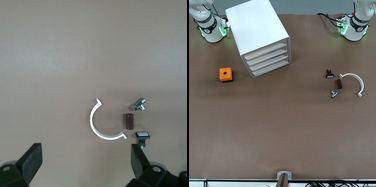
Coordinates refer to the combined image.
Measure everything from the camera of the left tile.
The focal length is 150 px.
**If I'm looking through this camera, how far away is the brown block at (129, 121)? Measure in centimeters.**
Roughly 59.4 cm from the viewpoint.

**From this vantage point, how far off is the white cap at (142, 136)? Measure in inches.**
That's 23.5 in.

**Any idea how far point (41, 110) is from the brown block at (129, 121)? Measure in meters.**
Close to 0.354 m.

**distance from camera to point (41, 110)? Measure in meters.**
Close to 0.605 m.

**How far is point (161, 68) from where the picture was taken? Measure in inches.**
23.2 in from the camera.

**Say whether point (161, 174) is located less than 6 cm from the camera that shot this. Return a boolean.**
False

